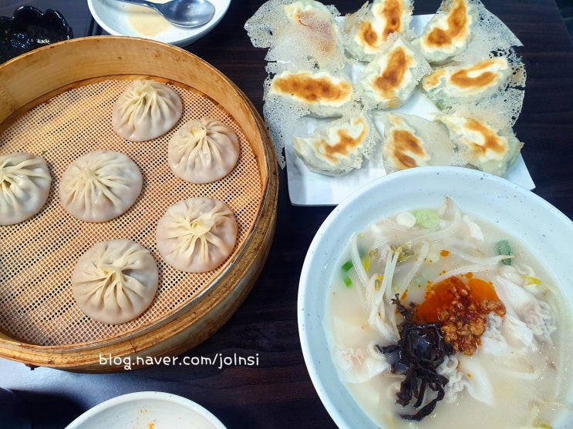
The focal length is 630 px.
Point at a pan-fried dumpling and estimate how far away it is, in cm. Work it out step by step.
Position in the image: (482, 143)
Endpoints: (437, 118), (514, 161)
Apparent size = √((514 − 437)² + (161 − 118)²) = 88 px
Physical size ≈ 7.2 cm
Distance from the camera = focal length × physical size / apparent size = 630 × 7.2 / 88 = 51.5 cm
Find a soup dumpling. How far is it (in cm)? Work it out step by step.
Position in the image: (115, 281)
Endpoints: (79, 306), (151, 256)
Apparent size = √((151 − 79)² + (306 − 256)²) = 88 px
Physical size ≈ 6.1 cm
Distance from the camera = focal length × physical size / apparent size = 630 × 6.1 / 88 = 43.7 cm
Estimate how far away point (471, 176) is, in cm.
41.7
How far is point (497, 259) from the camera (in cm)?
42.5
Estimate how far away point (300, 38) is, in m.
0.569
